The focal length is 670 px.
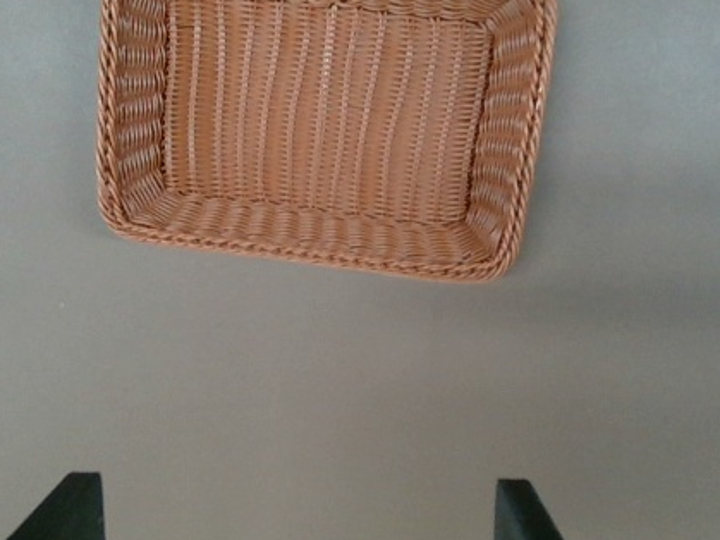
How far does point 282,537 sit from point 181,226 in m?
0.340

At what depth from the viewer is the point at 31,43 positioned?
56.1 centimetres

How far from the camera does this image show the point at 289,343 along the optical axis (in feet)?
2.059

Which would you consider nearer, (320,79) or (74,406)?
(320,79)

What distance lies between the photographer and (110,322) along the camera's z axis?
0.622 m

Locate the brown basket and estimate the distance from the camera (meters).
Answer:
[121, 83], 0.521 meters

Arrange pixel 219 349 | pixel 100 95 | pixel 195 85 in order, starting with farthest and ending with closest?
pixel 219 349 → pixel 195 85 → pixel 100 95

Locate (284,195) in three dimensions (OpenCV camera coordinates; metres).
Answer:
(-0.068, -0.066, 0.590)

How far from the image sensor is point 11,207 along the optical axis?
0.595 metres

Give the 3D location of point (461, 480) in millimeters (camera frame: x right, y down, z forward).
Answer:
(100, 208, 662)

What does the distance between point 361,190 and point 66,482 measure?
0.467m

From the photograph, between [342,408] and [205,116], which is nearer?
[205,116]

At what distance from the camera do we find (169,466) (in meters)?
0.657

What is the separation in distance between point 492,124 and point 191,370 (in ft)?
1.168

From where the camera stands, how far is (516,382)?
638mm

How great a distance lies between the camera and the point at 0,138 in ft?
1.902

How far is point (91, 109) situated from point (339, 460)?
0.400 meters

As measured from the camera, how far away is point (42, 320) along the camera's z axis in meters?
0.620
